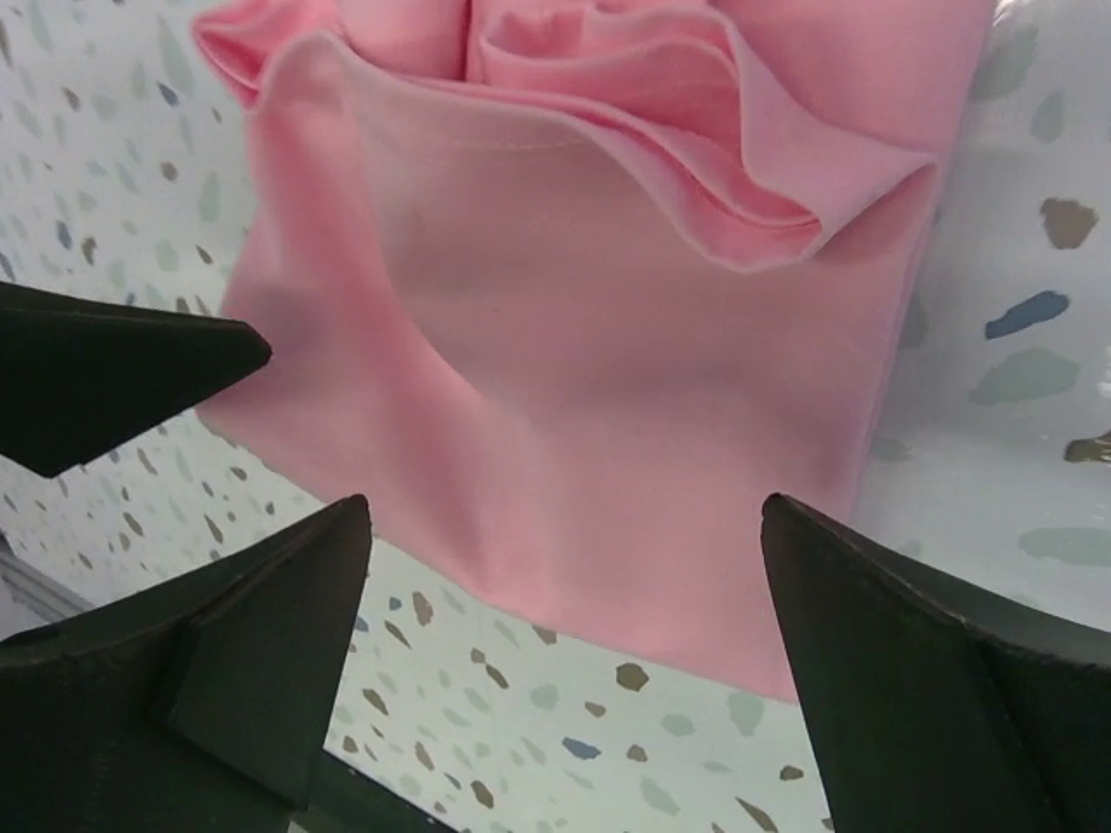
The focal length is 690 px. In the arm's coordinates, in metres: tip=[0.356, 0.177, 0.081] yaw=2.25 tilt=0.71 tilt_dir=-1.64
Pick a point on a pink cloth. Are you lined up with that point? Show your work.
Pink cloth: at (573, 276)
Spot straight below the gripper: (655, 433)
Error right in the picture ≈ -0.018 m
Error up in the picture ≈ 0.043 m
Picture right, in the arm's axes = (cos(yaw), sin(yaw)) = (cos(2.25), sin(2.25)) = (-0.628, 0.778)
Picture up, in the arm's axes = (-sin(yaw), cos(yaw)) = (-0.778, -0.628)
Move = error right × picture right + error up × picture up = -0.018 × (-0.628, 0.778) + 0.043 × (-0.778, -0.628) = (-0.022, -0.041) m
Target = tip + move = (0.356, 0.177) + (-0.022, -0.041) = (0.334, 0.136) m
Distance to move = √((-0.022)² + (-0.041)²) = 0.047 m
Lined up (within 0.02 m)? 0.047 ≥ 0.02, so no
